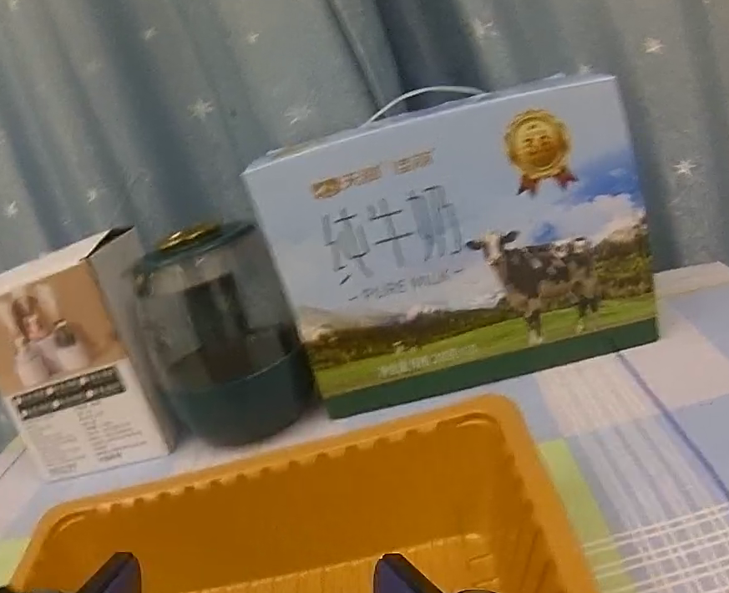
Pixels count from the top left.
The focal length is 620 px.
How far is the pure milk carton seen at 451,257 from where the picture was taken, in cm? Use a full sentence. The distance between the lens and the pure milk carton seen at 451,257 is 44.1 cm.
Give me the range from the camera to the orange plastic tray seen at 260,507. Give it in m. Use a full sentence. The camera sees the orange plastic tray seen at 260,507 at a depth of 0.308 m.
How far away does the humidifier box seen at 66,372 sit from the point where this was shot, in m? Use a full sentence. The camera is separated from the humidifier box seen at 66,372 by 0.472 m.
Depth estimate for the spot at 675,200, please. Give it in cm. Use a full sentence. The camera sees the spot at 675,200 at a depth of 60.1 cm.
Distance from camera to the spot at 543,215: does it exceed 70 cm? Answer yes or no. No
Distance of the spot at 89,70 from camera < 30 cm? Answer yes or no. No
